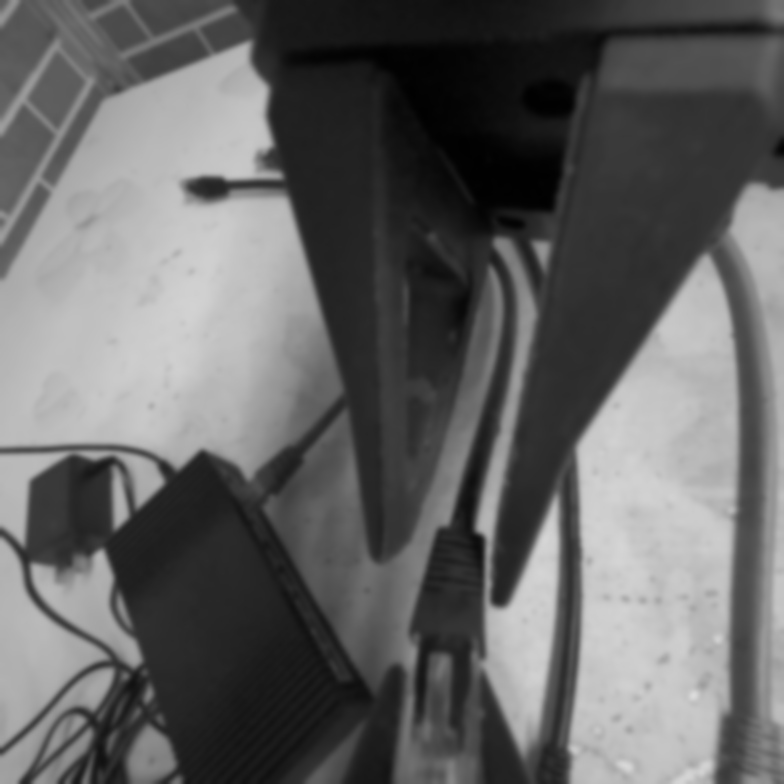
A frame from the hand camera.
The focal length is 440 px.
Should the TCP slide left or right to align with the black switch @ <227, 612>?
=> left
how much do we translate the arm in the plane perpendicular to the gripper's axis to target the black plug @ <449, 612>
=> 0.2 in right; 1.0 in up
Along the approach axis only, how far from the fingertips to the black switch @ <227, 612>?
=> 2.9 in
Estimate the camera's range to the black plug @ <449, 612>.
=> 3.0 in
